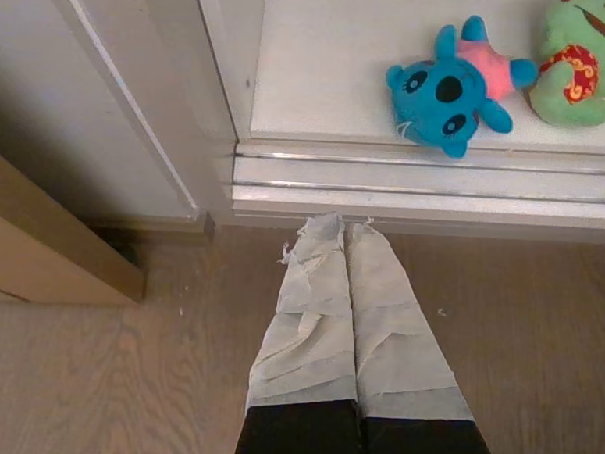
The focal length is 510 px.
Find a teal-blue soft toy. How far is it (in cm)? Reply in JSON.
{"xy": [449, 88], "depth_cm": 62.6}
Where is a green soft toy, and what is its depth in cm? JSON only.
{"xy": [581, 55], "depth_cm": 64.2}
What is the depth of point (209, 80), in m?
0.54
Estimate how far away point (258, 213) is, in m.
0.73
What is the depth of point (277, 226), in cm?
75.6
